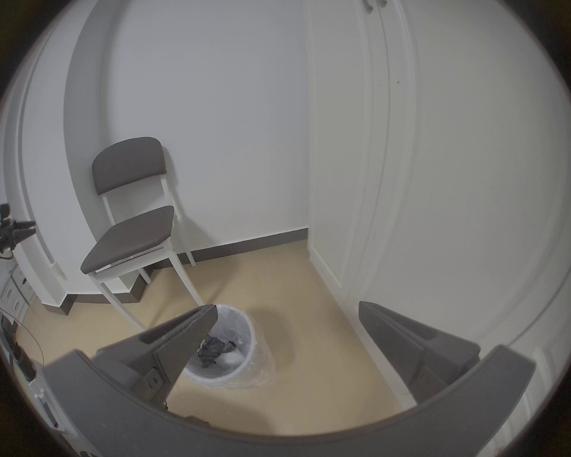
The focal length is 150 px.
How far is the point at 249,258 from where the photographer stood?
3.190ft

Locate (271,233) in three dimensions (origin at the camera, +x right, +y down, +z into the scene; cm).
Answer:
(-9.4, 2.5, 102.5)

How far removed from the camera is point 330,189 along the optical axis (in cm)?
52.7

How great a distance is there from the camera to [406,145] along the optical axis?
0.222 metres

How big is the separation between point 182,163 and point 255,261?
27.37 inches

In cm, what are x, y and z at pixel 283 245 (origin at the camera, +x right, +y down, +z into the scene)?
(-1.3, 11.5, 108.3)

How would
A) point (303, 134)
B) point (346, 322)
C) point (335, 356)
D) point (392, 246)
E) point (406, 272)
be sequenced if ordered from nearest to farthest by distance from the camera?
1. point (406, 272)
2. point (392, 246)
3. point (335, 356)
4. point (346, 322)
5. point (303, 134)

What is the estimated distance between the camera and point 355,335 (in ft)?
1.702

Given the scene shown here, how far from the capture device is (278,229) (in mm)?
1030

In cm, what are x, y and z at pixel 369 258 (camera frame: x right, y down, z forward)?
(23.6, 8.1, 39.4)

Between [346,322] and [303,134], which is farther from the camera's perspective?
[303,134]

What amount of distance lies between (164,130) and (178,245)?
660 millimetres

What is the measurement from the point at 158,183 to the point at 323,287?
102.3cm

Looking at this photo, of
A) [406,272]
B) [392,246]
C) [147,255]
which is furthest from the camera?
[147,255]

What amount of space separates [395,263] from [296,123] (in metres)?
0.794

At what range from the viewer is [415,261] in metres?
0.257

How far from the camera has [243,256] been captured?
3.268ft

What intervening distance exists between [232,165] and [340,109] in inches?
22.85

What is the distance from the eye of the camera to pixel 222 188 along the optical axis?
2.577 ft

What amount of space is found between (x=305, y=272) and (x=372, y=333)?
0.806 meters

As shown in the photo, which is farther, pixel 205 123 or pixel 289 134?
pixel 289 134

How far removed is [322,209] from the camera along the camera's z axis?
0.620 metres
